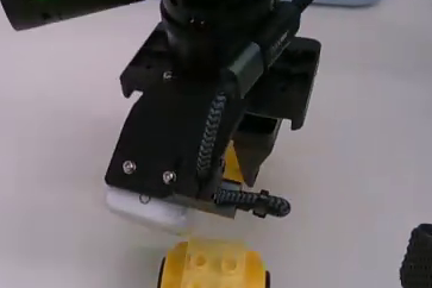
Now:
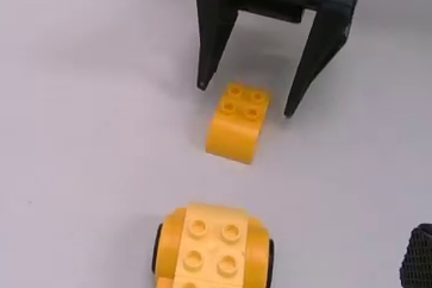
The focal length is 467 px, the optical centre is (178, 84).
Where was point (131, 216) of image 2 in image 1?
[136, 250]
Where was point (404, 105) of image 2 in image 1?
[393, 140]
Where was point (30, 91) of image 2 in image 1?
[40, 131]
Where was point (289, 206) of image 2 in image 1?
[286, 239]
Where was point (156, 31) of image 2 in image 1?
hidden
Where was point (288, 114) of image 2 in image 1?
moved
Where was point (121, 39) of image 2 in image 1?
hidden
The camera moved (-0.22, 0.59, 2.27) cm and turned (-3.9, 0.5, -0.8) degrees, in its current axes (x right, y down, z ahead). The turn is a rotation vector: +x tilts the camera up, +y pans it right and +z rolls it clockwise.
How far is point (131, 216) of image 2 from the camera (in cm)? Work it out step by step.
Same point in image 1: (136, 250)
Lens distortion: small
Corrected for the turn = (136, 250) rotated by (3.9, -0.5, 0.8) degrees = (131, 214)
Parallax in y = 214 - 216 = -2 px, too small to triangulate
Depth ~ 27.8 cm
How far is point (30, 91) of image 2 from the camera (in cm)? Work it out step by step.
Same point in image 1: (40, 131)
Lens distortion: small
Corrected for the turn = (40, 131) rotated by (3.9, -0.5, 0.8) degrees = (36, 97)
Parallax in x = 36 - 30 = 6 px, too small to triangulate
Depth ~ 35.7 cm
